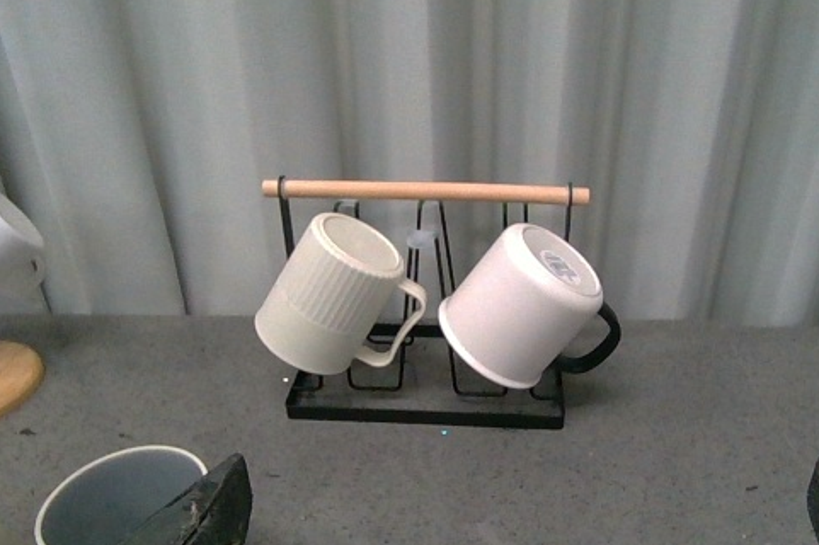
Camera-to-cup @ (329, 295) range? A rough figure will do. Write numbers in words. Four hundred sixty-eight millimetres
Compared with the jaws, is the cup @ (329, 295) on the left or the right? Left
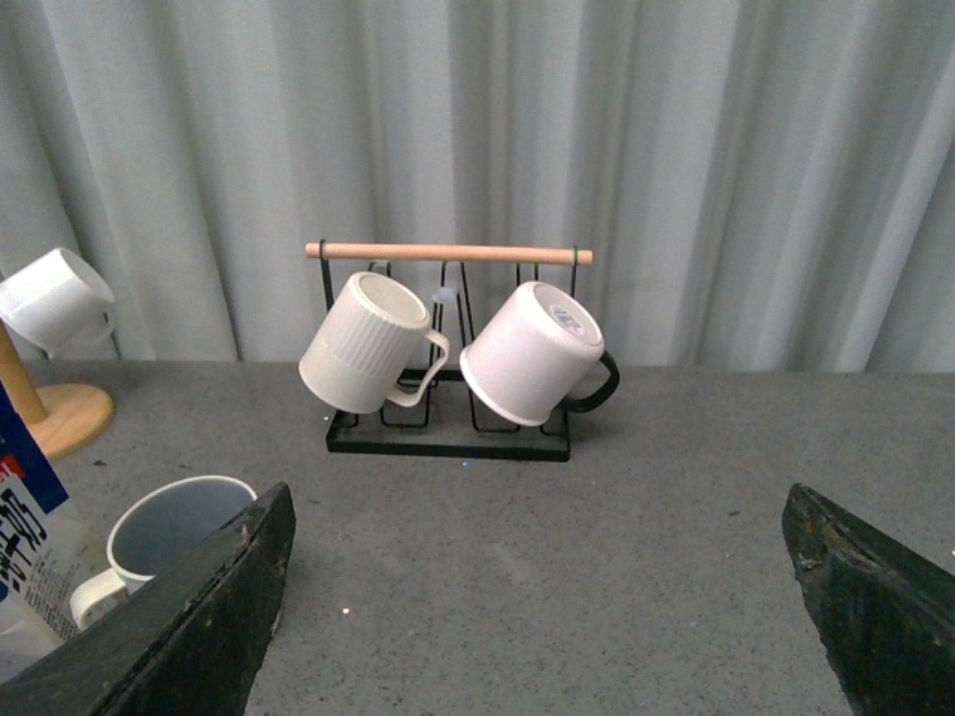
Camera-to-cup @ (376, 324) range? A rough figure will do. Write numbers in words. Four hundred sixty millimetres
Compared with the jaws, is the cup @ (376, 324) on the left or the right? Left
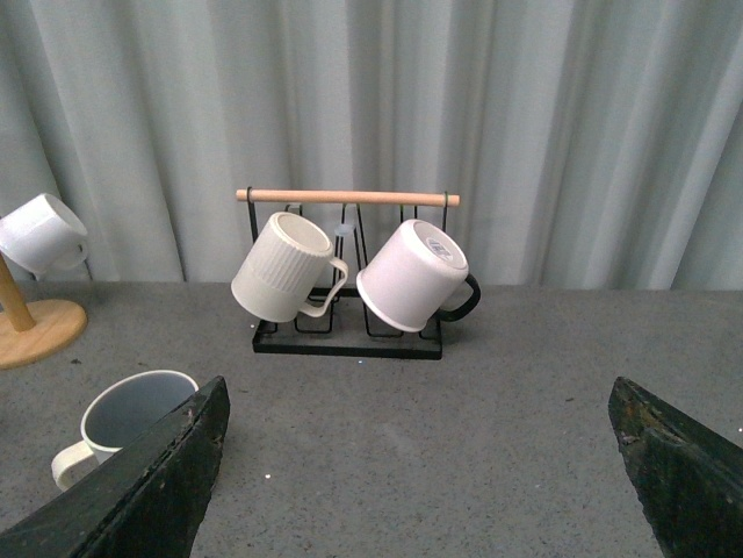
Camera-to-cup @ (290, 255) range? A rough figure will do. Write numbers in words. Four hundred sixty-one millimetres
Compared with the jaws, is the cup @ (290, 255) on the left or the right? Left
